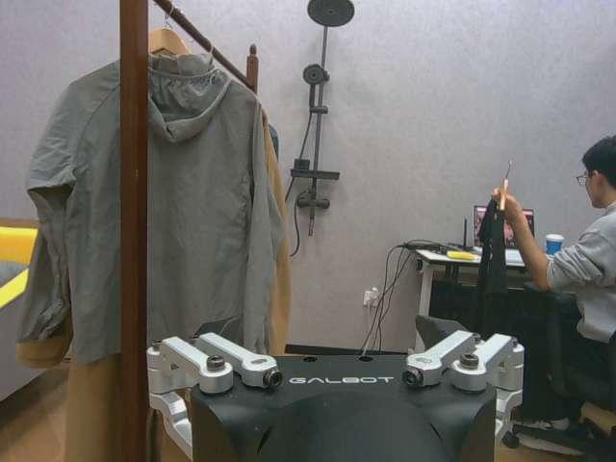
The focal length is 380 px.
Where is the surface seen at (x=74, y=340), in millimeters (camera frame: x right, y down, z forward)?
(-479, 211, 765)

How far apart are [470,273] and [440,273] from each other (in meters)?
0.209

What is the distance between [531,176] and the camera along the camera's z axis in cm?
220.0

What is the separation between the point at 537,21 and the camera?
6.880 ft

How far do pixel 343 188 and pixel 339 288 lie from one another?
1.968 ft

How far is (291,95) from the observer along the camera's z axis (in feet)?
7.113

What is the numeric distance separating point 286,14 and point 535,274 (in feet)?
6.043

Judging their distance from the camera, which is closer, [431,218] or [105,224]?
[105,224]

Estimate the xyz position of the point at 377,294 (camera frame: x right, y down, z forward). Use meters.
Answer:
(0.409, 0.345, 2.286)

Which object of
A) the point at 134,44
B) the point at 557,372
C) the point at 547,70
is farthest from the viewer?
the point at 547,70

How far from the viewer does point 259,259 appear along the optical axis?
2.622 ft

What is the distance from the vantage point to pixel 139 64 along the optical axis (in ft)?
2.300

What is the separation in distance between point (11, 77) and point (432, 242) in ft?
8.637

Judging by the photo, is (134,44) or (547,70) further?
(547,70)

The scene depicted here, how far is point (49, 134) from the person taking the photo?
73.7 cm

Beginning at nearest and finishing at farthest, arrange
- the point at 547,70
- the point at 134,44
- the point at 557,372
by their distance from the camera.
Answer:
the point at 134,44 < the point at 557,372 < the point at 547,70

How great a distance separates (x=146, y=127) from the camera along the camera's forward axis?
28.13 inches

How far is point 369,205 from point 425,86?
748mm

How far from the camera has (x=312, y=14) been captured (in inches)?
71.30

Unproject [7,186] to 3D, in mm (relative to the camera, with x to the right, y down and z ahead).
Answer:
(-1846, -310, 2289)

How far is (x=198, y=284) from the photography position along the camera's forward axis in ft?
2.721

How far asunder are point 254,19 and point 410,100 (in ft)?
3.260

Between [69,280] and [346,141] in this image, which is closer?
[69,280]
